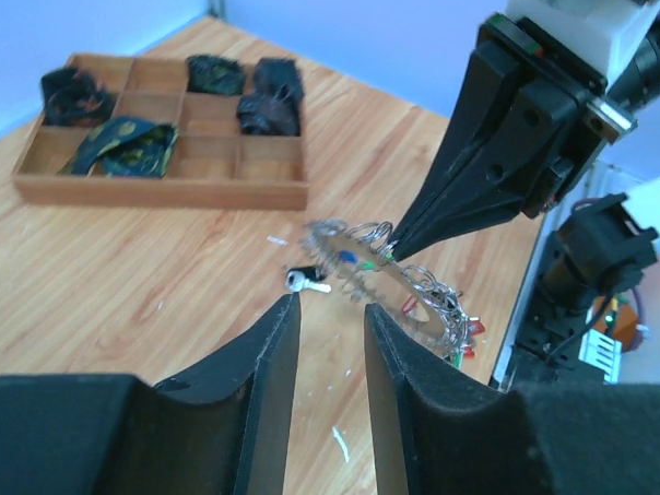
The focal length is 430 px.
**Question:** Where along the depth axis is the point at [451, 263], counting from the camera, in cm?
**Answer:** 55.0 cm

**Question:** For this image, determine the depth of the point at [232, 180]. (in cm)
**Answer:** 52.3 cm

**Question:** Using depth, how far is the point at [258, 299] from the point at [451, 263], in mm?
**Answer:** 250 mm

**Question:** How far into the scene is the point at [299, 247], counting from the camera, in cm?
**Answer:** 53.7 cm

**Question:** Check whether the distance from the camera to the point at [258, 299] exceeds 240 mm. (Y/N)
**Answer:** Y

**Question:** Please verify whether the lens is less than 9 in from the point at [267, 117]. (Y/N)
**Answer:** N

